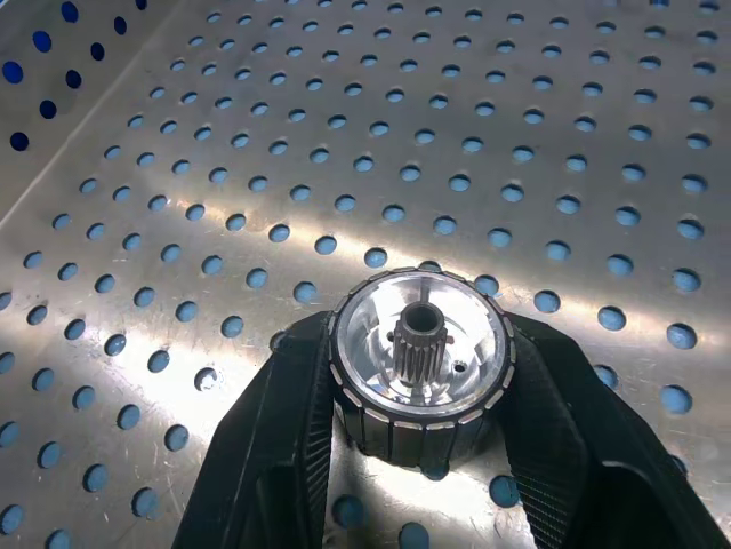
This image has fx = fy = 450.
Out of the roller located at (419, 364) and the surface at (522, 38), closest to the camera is the roller located at (419, 364).
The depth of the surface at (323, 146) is 15.3 cm.
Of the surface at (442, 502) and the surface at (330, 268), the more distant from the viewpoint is the surface at (330, 268).
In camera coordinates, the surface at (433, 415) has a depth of 7.8 cm.
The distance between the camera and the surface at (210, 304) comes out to 12.9 cm.
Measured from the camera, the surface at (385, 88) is 16.4 cm away.
